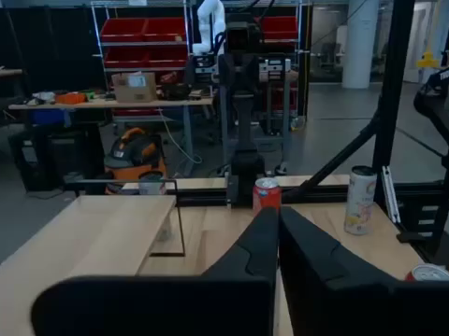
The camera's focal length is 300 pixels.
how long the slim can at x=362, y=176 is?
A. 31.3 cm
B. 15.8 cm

B

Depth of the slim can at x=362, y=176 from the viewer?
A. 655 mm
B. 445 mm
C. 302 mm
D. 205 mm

A

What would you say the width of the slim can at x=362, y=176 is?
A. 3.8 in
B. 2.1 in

B

